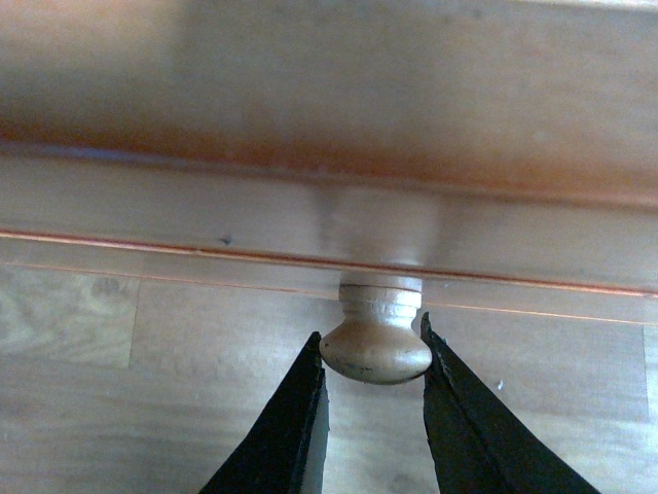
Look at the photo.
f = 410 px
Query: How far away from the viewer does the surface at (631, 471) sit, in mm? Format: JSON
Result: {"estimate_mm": 388}
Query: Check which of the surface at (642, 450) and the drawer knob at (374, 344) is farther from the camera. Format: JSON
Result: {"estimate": "surface at (642, 450)"}
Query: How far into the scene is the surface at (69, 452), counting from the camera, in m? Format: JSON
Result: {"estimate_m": 0.378}
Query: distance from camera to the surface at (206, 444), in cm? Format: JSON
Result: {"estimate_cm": 37.9}
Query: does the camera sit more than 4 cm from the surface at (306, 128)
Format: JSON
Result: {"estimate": true}
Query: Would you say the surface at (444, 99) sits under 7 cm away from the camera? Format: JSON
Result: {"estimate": true}
